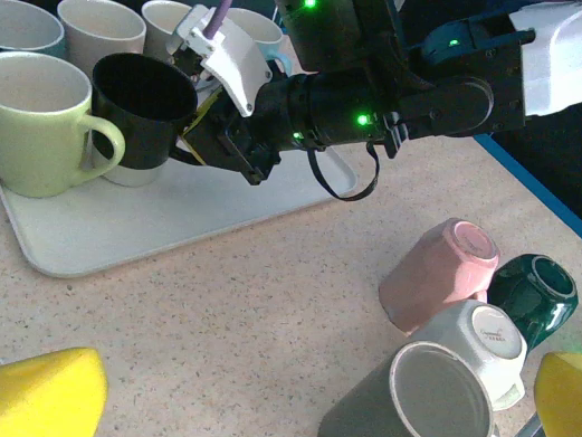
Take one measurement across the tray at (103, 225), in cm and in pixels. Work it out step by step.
Physical size ≈ 26.9 cm
Opposite edges: (10, 221), (297, 209)
Apparent size = √((297 − 10)² + (221 − 209)²) = 287 px
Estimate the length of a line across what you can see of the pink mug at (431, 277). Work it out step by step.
Physical size ≈ 12.7 cm
Opposite edges: (381, 303), (496, 245)
Apparent size = √((496 − 381)² + (303 − 245)²) = 129 px
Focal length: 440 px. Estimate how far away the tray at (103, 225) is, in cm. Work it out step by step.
Distance from the camera = focal length × physical size ÷ apparent size = 440 × 26.9 ÷ 287 = 41.2 cm
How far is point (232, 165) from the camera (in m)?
0.385
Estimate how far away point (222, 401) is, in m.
0.330
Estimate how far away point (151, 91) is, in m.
0.423
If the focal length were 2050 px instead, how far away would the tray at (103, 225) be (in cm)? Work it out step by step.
Distance from the camera = focal length × physical size ÷ apparent size = 2050 × 26.9 ÷ 287 = 192.1 cm
